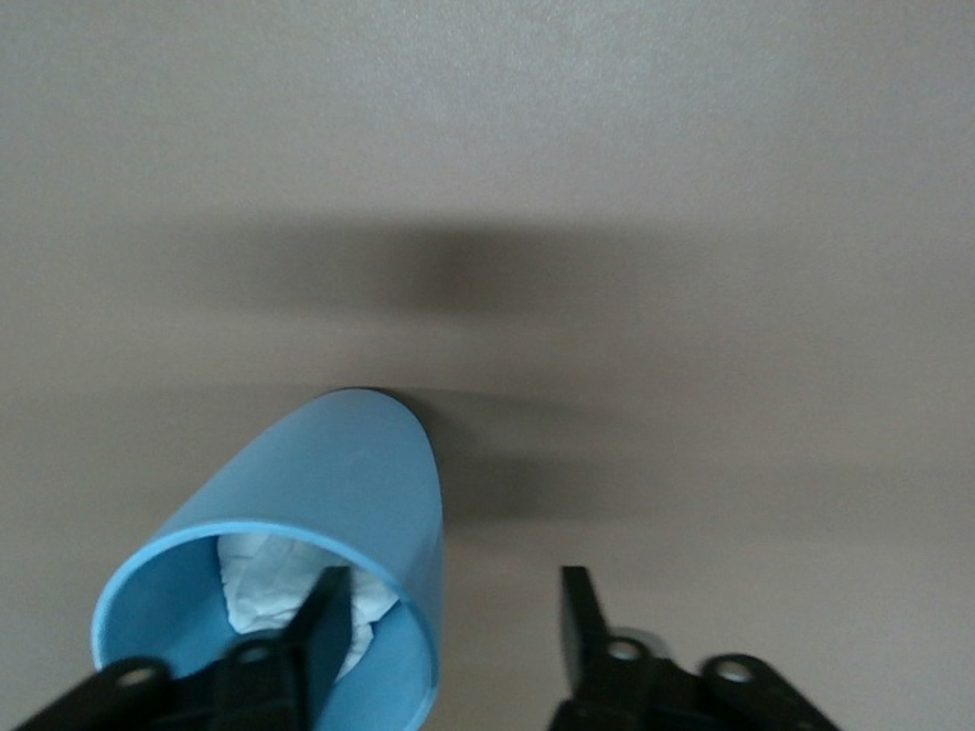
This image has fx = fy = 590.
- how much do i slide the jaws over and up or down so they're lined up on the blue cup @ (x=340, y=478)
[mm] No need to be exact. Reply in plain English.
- Getting the TCP in line with the blue cup @ (x=340, y=478) takes 28 mm left and 36 mm up.
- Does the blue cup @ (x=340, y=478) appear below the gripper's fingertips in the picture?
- No.
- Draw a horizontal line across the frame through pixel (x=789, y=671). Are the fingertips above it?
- Yes.
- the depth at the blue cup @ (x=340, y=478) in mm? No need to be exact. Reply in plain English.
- The distance from the camera to the blue cup @ (x=340, y=478) is 150 mm.
